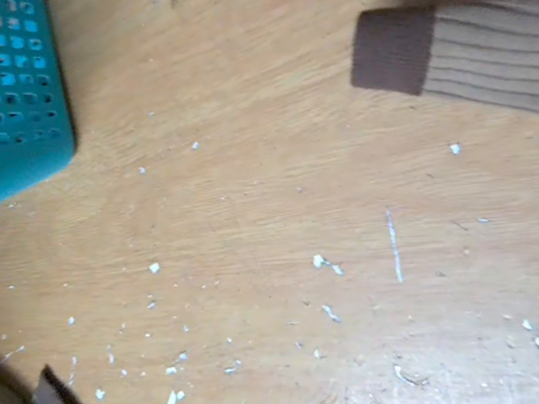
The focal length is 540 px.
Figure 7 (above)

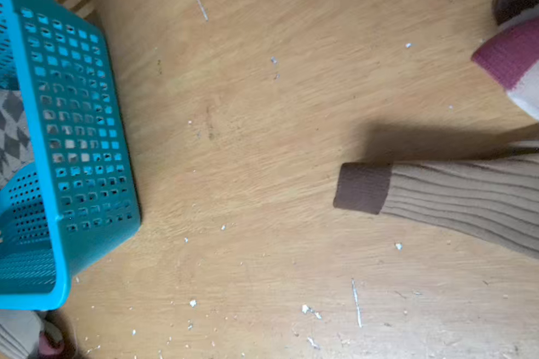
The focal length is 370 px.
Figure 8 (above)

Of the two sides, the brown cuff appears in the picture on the right.
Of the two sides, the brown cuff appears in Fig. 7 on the right.
